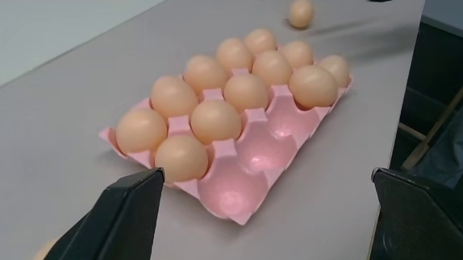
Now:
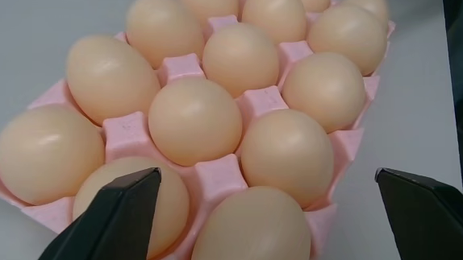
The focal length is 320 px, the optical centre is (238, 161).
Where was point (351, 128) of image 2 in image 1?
[304, 134]
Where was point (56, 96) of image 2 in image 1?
[145, 104]
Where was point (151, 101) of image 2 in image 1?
[193, 111]
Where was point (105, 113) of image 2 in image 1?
[169, 114]
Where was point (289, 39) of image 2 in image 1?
[276, 83]
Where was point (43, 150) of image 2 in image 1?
[141, 126]
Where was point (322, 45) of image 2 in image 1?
[295, 88]
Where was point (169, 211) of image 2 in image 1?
[196, 159]
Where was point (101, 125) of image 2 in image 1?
[167, 119]
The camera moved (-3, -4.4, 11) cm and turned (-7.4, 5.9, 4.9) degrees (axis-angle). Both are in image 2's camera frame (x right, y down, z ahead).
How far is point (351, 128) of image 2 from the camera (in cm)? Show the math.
Match in image 1: (304, 134)
Lens distortion: small
Corrected for the turn = (304, 134) rotated by (7.4, -5.9, -4.9) degrees = (267, 88)
Disparity in x = 267 - 351 = -84 px
Pixels from centre = 267 - 238 = 29 px
Depth = (focal length · move right - pixels from centre · move ahead) / disparity = (320 · (-3) - 29 · 11) / (-84) = (-960 - 319) / (-84) = -1279 / (-84) = 15.2 cm
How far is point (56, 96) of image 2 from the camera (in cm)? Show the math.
Match in image 1: (145, 104)
Lens distortion: small
Corrected for the turn = (145, 104) rotated by (7.4, -5.9, -4.9) degrees = (98, 67)
Disparity in x = 98 - 56 = 42 px
Pixels from centre = 98 - 238 = -140 px
Depth = (focal length · move right - pixels from centre · move ahead) / disparity = (320 · (-3) - (-140) · 11) / 42 = (-960 - (-1540)) / 42 = 580 / 42 = 13.8 cm
